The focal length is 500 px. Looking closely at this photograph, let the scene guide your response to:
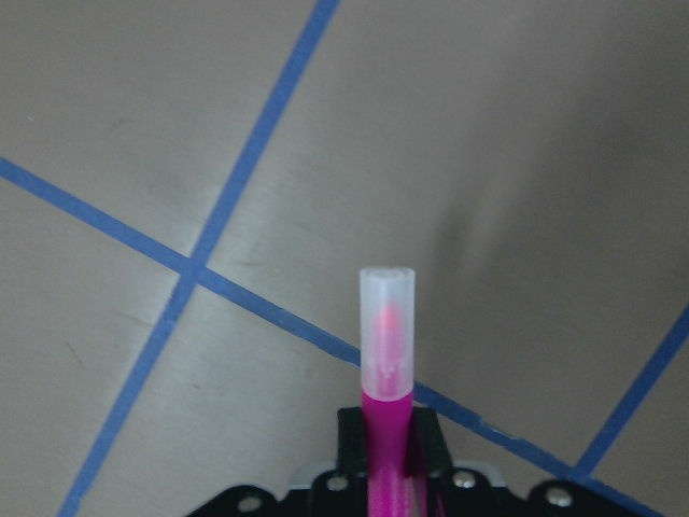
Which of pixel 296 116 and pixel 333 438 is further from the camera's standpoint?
pixel 333 438

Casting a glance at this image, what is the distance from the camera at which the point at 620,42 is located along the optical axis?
0.781 feet

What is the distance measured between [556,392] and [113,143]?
10.60 inches

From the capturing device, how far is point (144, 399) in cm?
28.3

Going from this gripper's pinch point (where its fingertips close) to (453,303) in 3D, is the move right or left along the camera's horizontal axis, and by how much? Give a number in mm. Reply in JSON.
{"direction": "right", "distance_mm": 44}

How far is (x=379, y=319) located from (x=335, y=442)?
0.519 ft

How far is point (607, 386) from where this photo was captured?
264 mm

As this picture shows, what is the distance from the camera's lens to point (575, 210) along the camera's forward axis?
0.251 meters

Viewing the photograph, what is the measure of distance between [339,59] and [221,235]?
4.27 inches

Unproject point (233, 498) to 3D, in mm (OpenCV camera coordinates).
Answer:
(-24, 51, 106)

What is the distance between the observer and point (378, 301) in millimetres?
146

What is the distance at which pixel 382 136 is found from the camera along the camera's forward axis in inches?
9.94

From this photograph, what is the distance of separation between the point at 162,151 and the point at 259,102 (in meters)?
0.058

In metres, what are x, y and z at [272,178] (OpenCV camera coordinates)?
(-0.039, -0.043, 0.260)

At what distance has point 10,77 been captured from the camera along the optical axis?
0.261 metres

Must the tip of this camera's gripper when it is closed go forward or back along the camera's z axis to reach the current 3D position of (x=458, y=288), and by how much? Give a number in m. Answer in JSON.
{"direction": "forward", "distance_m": 0.101}

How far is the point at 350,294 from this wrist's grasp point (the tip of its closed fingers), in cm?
11.4

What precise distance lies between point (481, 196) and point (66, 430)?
0.269 m

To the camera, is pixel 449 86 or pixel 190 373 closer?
pixel 449 86

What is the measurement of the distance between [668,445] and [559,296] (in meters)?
0.102

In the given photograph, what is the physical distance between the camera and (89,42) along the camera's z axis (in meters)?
0.256

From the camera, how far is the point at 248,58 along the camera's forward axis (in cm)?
25.1

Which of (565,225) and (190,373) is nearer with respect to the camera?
(565,225)

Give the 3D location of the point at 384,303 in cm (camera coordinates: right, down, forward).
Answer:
(1.1, 1.2, 14.6)

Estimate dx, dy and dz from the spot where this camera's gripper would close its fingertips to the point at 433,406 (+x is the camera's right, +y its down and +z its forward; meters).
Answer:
(0.034, 0.022, 0.112)
